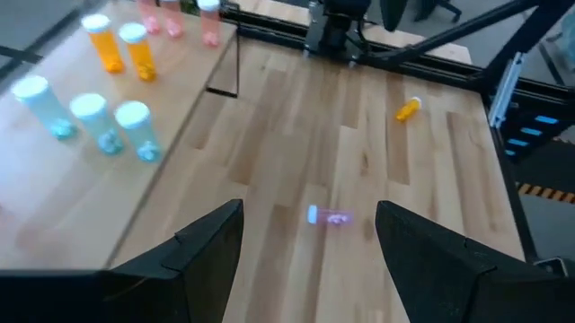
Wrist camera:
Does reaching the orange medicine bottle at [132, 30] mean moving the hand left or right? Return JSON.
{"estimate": "left"}

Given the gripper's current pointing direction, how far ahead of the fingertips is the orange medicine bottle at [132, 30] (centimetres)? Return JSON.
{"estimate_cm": 24.1}

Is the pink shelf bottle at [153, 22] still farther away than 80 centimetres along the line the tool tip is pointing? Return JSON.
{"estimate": false}

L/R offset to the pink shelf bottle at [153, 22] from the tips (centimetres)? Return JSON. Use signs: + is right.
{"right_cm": -20.0}

